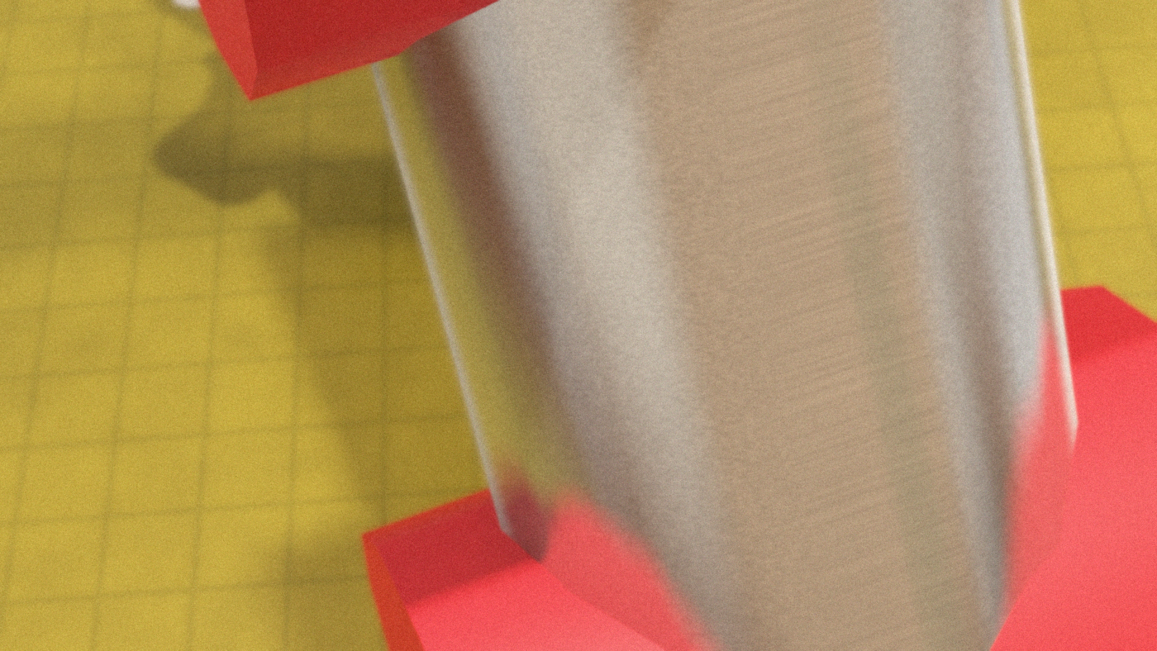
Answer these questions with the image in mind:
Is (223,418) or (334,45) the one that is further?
(223,418)

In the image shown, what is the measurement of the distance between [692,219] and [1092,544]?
7.7 centimetres

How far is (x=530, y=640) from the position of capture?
0.258 m

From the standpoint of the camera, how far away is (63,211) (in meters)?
0.610

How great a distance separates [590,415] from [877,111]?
2.02 inches

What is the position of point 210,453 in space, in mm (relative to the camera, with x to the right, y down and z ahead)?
(-102, 35, 551)

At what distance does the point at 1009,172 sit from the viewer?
9.61 inches

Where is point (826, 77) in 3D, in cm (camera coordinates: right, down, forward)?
(2.8, -2.8, 22.3)

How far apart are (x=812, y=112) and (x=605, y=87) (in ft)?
0.077

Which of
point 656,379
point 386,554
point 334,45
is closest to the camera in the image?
point 334,45

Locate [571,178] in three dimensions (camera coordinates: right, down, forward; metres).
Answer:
(-0.001, -0.017, 0.228)

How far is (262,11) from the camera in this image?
0.204 meters

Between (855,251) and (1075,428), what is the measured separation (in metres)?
0.060

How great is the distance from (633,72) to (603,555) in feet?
0.220

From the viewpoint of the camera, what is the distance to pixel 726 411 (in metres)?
0.238

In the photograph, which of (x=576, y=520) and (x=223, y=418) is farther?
(x=223, y=418)

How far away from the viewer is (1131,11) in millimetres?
642

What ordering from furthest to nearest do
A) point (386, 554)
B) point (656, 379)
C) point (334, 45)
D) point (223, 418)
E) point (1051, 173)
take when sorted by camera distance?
point (1051, 173)
point (223, 418)
point (386, 554)
point (656, 379)
point (334, 45)

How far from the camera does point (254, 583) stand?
52.5 cm

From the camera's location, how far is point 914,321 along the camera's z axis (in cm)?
23.7

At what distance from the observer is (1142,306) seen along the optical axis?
22.33 inches

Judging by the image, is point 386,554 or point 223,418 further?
point 223,418

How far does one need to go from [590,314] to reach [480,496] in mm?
71
